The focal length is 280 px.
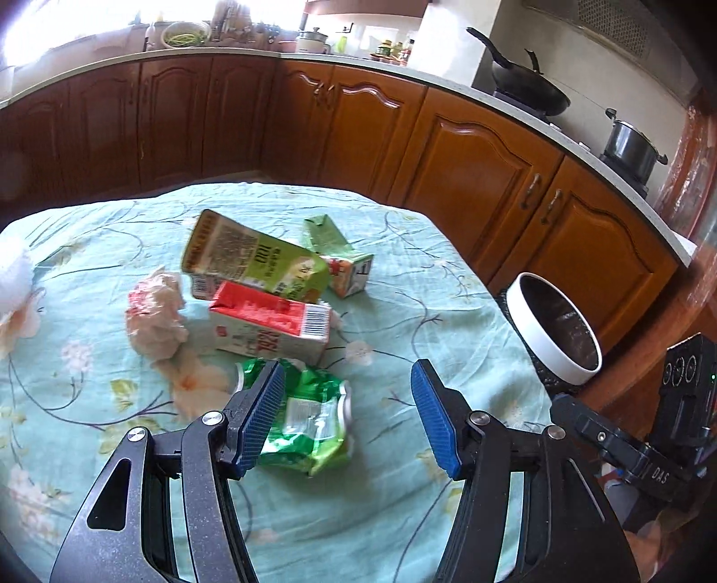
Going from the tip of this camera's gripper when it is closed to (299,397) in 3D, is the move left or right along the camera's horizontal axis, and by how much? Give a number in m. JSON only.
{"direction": "left", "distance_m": 0.029}

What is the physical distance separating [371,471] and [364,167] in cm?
100.5

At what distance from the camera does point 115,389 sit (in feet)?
0.477

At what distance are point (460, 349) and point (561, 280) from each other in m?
0.601

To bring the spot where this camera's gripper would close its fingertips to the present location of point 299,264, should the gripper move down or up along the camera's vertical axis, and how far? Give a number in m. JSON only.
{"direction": "up", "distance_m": 0.059}

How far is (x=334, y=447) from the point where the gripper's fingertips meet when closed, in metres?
0.051

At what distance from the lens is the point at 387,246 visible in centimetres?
37.0

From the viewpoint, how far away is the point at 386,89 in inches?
29.82

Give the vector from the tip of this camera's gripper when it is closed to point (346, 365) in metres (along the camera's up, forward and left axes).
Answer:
(-0.023, 0.091, -0.002)

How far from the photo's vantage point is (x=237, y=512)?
0.119 m

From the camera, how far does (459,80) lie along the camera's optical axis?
79.0 centimetres

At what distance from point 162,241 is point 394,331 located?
27.7 cm

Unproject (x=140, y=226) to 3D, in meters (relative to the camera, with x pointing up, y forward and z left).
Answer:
(0.086, 0.273, 0.260)

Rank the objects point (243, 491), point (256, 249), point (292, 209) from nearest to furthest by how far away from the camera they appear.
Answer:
point (243, 491) < point (256, 249) < point (292, 209)

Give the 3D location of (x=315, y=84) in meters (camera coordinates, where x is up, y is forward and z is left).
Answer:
(0.916, 0.946, 0.128)

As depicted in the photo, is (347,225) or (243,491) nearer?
(243,491)

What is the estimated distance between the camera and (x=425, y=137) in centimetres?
74.6

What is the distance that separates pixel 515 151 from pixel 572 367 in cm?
59.9

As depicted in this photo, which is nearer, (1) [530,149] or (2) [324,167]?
(1) [530,149]

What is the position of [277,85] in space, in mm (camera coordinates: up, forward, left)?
(1082, 1106, 350)

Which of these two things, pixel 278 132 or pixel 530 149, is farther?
pixel 278 132

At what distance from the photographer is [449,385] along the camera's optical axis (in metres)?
0.230

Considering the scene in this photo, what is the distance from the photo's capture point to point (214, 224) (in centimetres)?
19.5

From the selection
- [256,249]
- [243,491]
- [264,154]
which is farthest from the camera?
[264,154]

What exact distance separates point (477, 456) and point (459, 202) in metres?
0.831

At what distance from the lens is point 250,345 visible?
192mm

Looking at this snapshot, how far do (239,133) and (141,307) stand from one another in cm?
145.1
